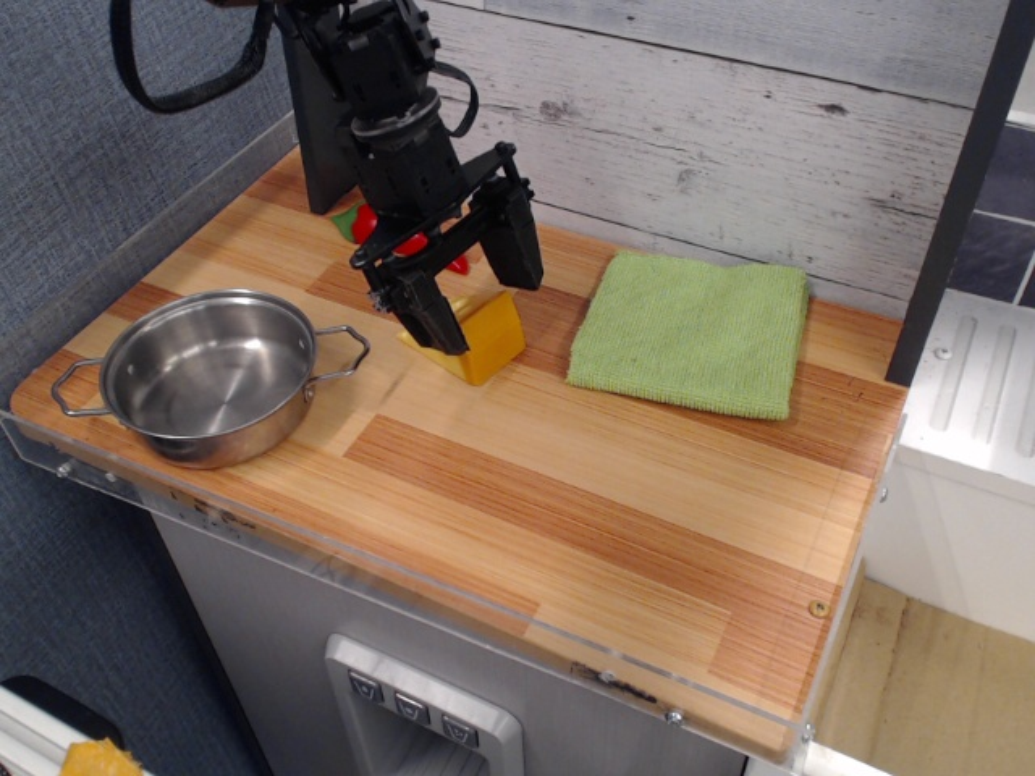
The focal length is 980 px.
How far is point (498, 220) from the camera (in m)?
0.471
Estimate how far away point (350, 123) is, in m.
0.432
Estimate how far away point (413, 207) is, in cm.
43.6
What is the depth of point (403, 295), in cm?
43.8
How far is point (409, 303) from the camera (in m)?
0.439
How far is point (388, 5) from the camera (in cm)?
42.3
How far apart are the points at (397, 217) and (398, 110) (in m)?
0.052
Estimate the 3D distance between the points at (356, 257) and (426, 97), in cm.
7.4
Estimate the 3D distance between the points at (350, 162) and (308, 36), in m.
0.066
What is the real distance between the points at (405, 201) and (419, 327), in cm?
6.2
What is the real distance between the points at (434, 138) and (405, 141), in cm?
1.6
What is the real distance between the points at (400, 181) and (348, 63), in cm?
5.4
